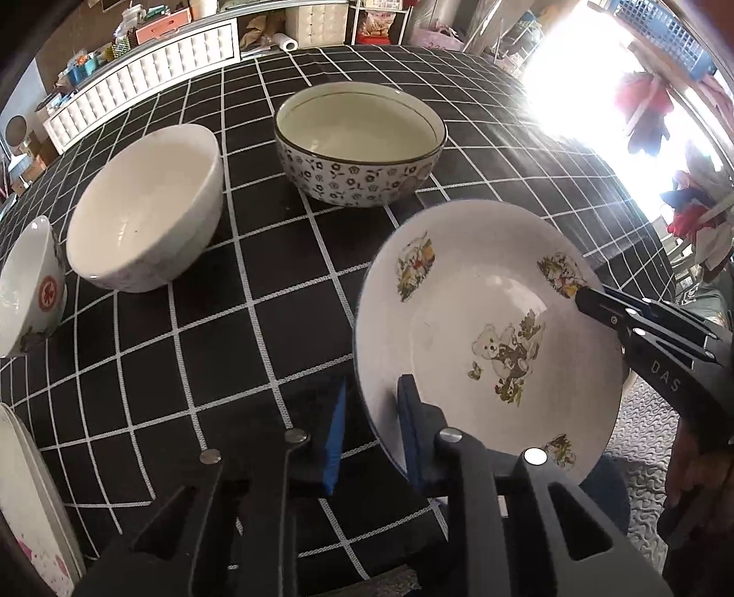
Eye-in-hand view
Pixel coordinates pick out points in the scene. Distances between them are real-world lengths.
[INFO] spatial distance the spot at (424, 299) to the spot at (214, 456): 5in.
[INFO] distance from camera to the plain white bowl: 6in.
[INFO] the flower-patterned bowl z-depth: 8in.
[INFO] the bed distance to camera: Not in frame.
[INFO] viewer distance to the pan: Not in frame.
